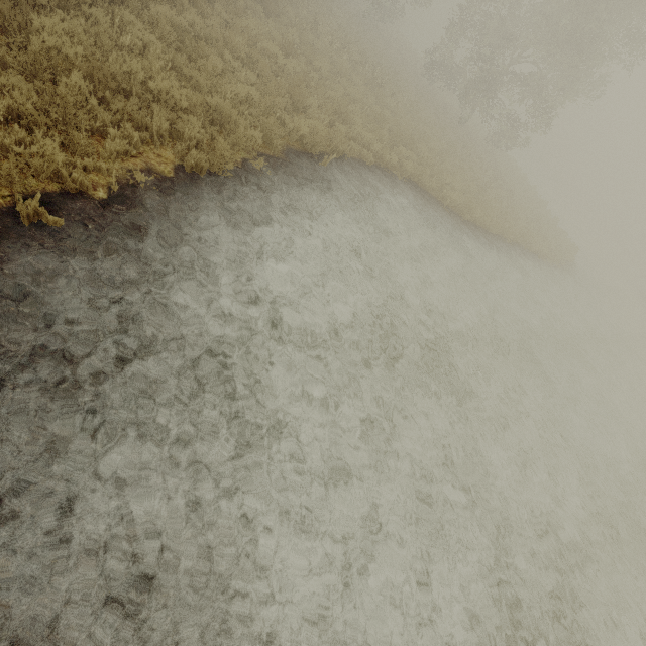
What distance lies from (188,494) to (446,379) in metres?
5.97

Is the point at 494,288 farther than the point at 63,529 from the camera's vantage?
Yes

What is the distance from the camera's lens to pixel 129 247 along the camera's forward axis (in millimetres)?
4699

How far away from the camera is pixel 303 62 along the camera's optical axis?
12.5 m

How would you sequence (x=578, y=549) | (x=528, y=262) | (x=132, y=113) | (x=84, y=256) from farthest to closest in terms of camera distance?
1. (x=528, y=262)
2. (x=578, y=549)
3. (x=132, y=113)
4. (x=84, y=256)

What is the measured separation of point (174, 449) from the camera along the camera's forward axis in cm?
375

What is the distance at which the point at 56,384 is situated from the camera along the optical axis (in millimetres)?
3422

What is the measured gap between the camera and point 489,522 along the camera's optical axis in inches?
233

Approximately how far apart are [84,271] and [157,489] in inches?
113

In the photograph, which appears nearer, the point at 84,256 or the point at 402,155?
the point at 84,256

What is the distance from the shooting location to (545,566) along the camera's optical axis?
613cm

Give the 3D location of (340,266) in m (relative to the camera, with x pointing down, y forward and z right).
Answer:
(-1.31, 7.54, 0.41)

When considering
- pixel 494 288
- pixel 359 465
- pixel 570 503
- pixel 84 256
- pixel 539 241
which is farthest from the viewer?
pixel 539 241

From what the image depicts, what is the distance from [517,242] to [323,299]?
627 inches

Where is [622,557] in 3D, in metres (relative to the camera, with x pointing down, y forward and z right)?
(5.61, 7.72, 7.16)

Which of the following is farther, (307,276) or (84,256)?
(307,276)

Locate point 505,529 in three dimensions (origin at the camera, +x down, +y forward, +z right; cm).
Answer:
(387, 606, 342)

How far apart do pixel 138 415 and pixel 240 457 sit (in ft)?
4.32

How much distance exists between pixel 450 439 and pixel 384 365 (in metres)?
2.00

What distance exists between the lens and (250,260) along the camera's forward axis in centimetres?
599

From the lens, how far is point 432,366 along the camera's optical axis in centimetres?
753

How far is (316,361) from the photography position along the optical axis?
566 centimetres

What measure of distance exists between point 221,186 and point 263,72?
218 inches
